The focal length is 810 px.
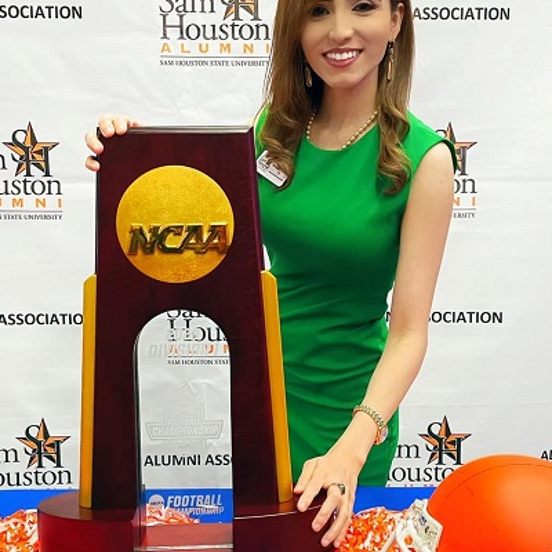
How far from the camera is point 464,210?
2.46 m

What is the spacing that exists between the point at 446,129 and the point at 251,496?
167 centimetres

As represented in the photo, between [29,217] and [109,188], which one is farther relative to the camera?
[29,217]

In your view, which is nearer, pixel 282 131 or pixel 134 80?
pixel 282 131

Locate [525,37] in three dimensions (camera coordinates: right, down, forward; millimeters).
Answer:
(723, -690, 2380)

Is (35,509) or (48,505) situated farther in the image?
(35,509)

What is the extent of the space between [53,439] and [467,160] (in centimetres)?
151

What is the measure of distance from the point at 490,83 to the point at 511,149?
0.20m

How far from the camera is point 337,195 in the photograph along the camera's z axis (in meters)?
1.40

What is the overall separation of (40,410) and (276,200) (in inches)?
53.6

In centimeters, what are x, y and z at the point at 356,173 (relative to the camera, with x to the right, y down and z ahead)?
(14, -17, 139)

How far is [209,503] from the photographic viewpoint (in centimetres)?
118

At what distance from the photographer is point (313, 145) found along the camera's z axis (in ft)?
4.72

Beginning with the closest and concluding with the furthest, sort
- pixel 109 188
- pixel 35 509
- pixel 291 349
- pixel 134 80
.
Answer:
pixel 109 188 → pixel 35 509 → pixel 291 349 → pixel 134 80

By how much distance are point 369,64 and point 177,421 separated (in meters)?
0.65

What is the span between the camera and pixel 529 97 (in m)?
2.40

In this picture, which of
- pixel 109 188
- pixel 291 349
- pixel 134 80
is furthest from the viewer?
pixel 134 80

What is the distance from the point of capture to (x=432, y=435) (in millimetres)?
2516

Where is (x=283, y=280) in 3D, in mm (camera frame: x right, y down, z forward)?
(15, 10, 1562)

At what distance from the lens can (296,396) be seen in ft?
5.25

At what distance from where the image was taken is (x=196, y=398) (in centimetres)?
116

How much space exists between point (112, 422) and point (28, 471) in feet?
5.38

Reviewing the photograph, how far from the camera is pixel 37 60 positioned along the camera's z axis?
234 centimetres
